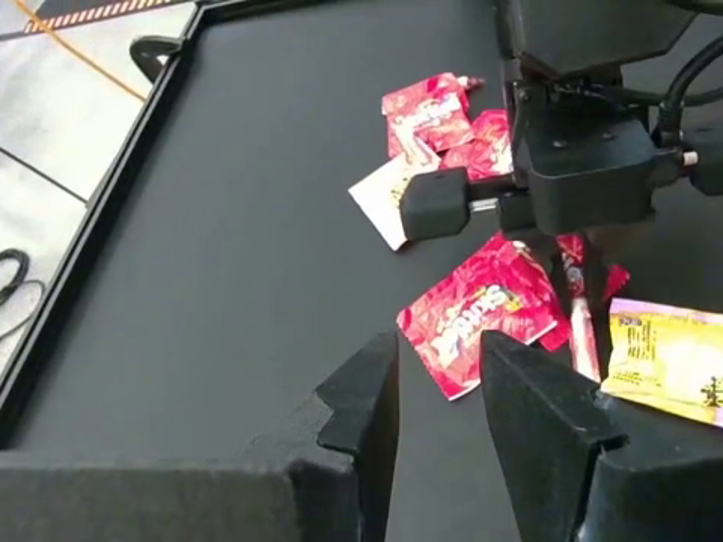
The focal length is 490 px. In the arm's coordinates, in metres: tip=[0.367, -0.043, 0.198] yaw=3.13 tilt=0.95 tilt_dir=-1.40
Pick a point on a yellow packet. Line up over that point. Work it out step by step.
Yellow packet: at (680, 374)
Spot straight below the gripper: (500, 498)
Offset right in the picture ~ 0.103 m
Offset up in the picture ~ 0.055 m
Picture right, in the arm's axes = (cos(yaw), sin(yaw)) = (cos(3.13), sin(3.13)) = (-1.000, 0.012)
Picture up, in the arm's axes = (-sin(yaw), cos(yaw)) = (-0.012, -1.000)
Move = offset right * picture right + offset up * picture up = 0.103 * (-1.000, 0.012) + 0.055 * (-0.012, -1.000) = (-0.104, -0.054) m
Target = tip + move = (0.367, -0.043) + (-0.104, -0.054) = (0.263, -0.097) m
Length of the move = sqrt((-0.104)**2 + (-0.054)**2) = 0.117 m
Lined up to begin with (within 0.02 m)? 0.117 >= 0.02, so no
